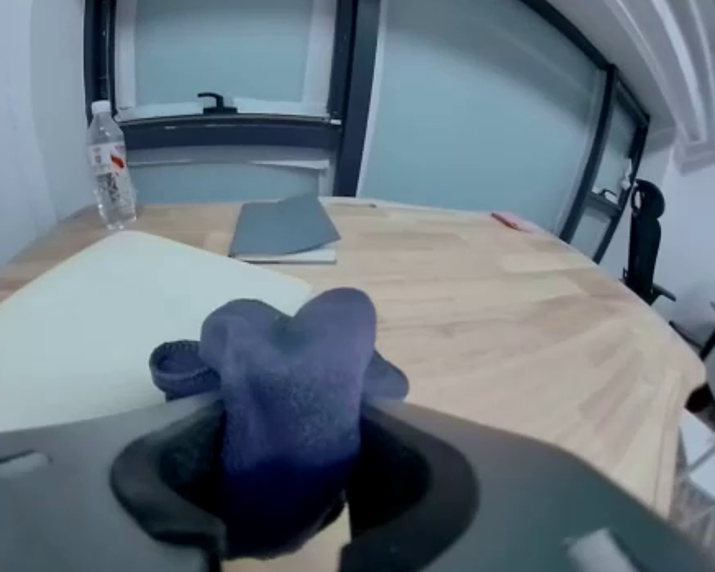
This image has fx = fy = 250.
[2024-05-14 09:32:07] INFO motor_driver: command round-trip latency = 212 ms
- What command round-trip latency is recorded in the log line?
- 212 ms
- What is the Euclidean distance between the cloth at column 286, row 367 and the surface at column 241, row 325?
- 1.2 inches
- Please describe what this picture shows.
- A gripper holds a dark blue fabric item above a light wooden table bearing a white flat sheet, a grey folder-like object and a clear plastic bottle, with frosted windows behind and a black office chair to the right.
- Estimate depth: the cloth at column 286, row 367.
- 3.3 inches
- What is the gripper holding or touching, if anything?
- A dark blue fabric item
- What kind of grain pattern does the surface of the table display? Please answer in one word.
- Wood
